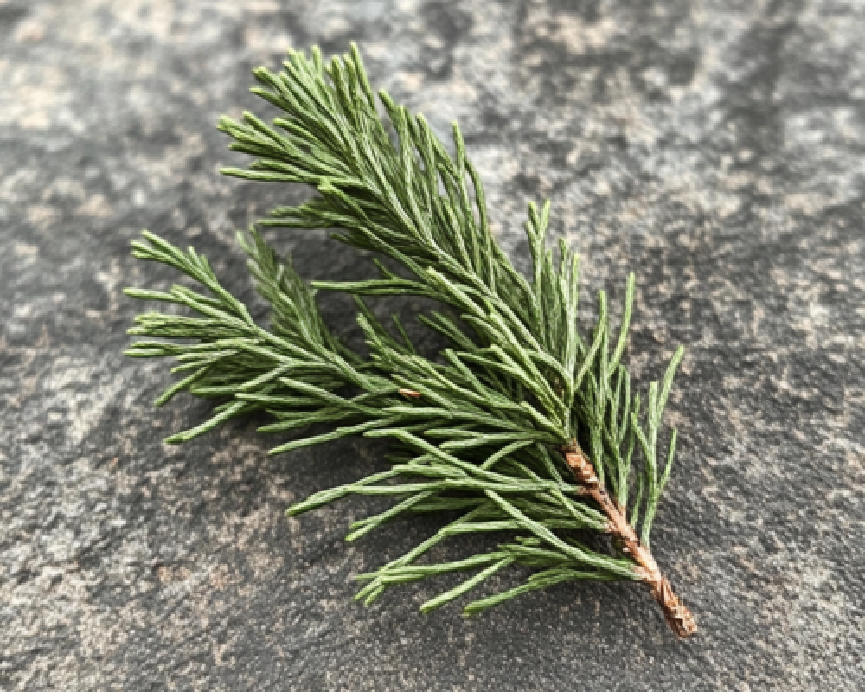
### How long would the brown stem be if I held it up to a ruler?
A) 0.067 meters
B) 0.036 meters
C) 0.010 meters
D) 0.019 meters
B

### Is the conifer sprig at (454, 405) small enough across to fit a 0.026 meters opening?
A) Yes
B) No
B

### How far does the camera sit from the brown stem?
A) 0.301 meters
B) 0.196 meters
B

